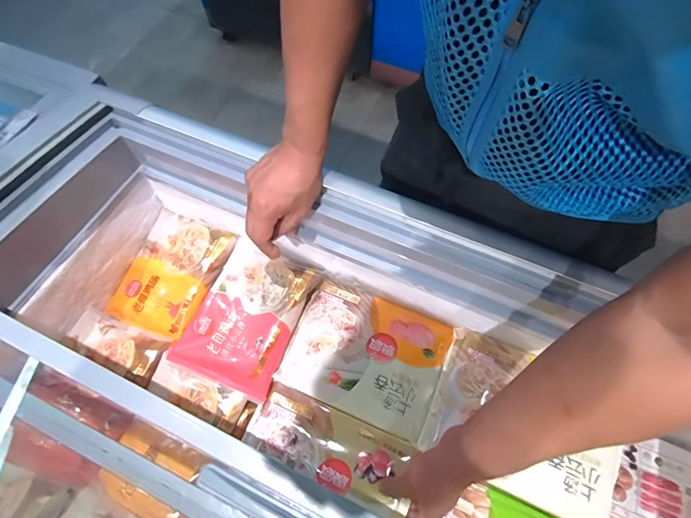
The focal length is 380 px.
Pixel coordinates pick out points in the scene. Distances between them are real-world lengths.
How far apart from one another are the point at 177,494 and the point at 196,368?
26.3cm

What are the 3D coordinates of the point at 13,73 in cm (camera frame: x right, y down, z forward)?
(-54.1, -30.1, 61.5)

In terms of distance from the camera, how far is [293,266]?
63.9 cm

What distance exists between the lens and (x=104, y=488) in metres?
0.516

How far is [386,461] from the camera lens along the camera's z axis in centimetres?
52.0

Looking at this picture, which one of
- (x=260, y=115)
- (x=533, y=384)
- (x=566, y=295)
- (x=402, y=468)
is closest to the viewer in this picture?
(x=533, y=384)

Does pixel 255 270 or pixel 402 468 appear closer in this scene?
pixel 402 468

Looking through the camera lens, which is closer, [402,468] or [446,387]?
[402,468]

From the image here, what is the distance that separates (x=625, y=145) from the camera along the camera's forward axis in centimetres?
28.2

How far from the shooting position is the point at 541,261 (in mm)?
453

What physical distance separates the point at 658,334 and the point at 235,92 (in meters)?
1.819

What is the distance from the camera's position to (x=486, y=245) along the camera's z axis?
0.463 meters

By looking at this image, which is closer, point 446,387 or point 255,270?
point 446,387

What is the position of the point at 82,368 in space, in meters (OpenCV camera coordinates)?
(-0.255, 0.106, 0.367)

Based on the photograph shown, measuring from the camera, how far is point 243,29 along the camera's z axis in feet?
5.866

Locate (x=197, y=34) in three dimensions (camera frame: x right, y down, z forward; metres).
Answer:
(-0.736, -1.117, 1.877)

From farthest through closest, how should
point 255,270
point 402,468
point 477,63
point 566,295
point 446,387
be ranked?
point 255,270 > point 446,387 > point 402,468 > point 566,295 > point 477,63

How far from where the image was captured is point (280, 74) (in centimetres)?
180.4

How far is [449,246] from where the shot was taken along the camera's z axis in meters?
0.482

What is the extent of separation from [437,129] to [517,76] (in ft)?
0.924

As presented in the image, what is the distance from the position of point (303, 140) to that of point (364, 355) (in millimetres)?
332

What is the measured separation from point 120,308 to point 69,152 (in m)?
0.264

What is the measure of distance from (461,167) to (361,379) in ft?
1.097
